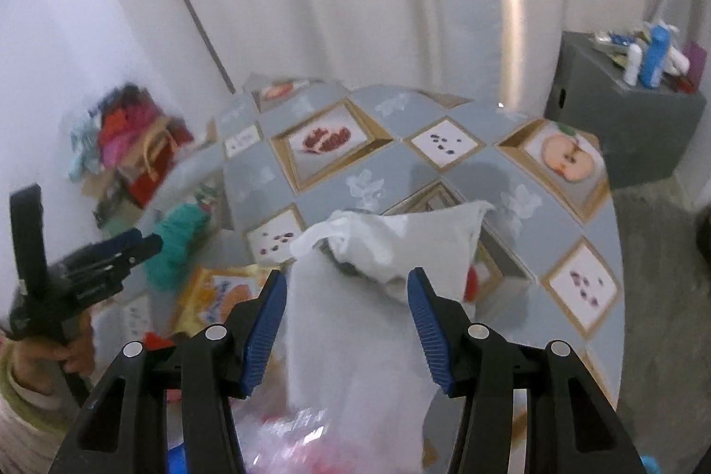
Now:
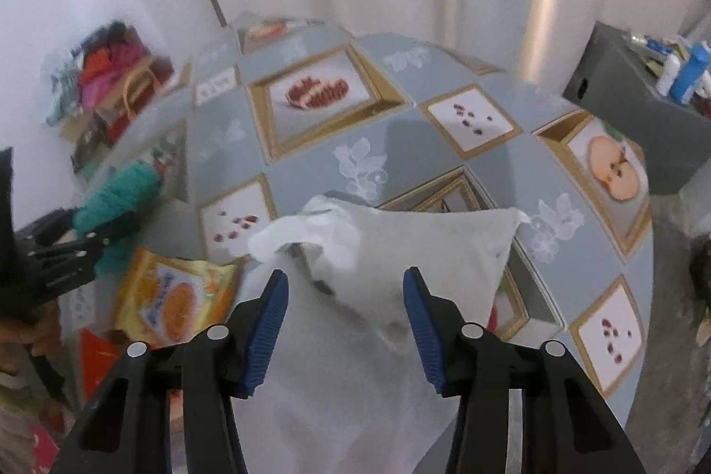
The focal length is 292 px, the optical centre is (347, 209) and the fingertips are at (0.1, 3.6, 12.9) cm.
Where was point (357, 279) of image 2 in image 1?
[370, 260]
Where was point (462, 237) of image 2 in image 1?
[441, 224]
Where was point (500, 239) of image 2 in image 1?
[472, 223]
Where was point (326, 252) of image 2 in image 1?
[347, 241]
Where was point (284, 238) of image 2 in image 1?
[316, 237]
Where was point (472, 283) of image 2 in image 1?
[453, 255]
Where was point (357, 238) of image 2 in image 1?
[367, 230]
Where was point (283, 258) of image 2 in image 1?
[317, 252]
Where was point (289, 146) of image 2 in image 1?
[311, 181]
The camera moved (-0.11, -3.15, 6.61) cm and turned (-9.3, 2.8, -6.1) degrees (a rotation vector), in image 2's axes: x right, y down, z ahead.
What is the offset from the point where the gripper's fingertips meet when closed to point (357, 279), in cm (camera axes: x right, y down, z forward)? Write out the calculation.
Match in image 1: (370, 260)
Lens distortion: small
Corrected for the turn = (370, 260) rotated by (9.3, -2.8, 6.1) degrees = (352, 213)
Shift in y = 213 - 279 = -66 px
Pixels from centre = 213 - 209 = 4 px
Depth = (focal length * move down - pixels from centre * move ahead) / shift = (292 * (-3.15) - 4 * 6.61) / (-66) = (-919.8 - 26.44) / (-66) = -946.24 / (-66) = 14.3 cm
Right of the camera = (x - centre x) * depth / focal length = (357 - 347) * 14.3 / 292 = 0.5 cm
Down from the camera = (y - centre y) * depth / focal length = (279 - 209) * 14.3 / 292 = 3.4 cm
Offset = (right, down, depth) - fingertips = (0.5, 3.4, 14.3) - (0.1, 3.6, 12.9) = (0.4, -0.2, 1.4) cm
If I closed now, would that point be between the fingertips? maybe
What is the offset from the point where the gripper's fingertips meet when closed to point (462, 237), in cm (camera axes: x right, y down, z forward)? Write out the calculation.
Match in image 1: (441, 224)
Lens distortion: small
Corrected for the turn = (441, 224) rotated by (9.3, -2.8, 6.1) degrees = (426, 186)
Shift in y = 186 - 237 = -51 px
Pixels from centre = 186 - 209 = -23 px
Depth = (focal length * move down - pixels from centre * move ahead) / shift = (292 * (-3.15) - (-23) * 6.61) / (-51) = (-919.8 - (-152.03)) / (-51) = -767.77 / (-51) = 15.1 cm
Right of the camera ≈ 6.3 cm
Down from the camera ≈ 1.5 cm
Offset = (right, down, depth) - fingertips = (6.3, 1.5, 15.1) - (0.1, 3.6, 12.9) = (6.2, -2.1, 2.2) cm
If I closed now, would that point be between the fingertips? no
